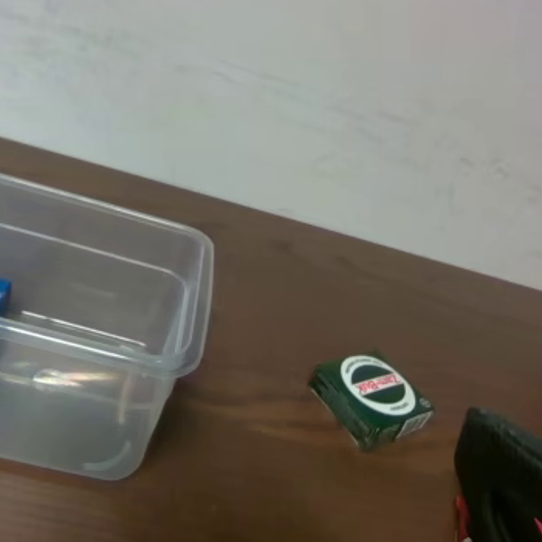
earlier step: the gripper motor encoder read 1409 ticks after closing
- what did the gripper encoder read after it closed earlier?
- 1409 ticks
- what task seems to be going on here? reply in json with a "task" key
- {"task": "picking up small items and putting them in the clear plastic container"}
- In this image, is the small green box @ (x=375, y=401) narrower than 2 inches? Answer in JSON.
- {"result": false}
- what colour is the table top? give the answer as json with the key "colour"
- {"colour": "brown"}
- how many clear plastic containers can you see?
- there is one clear plastic container.
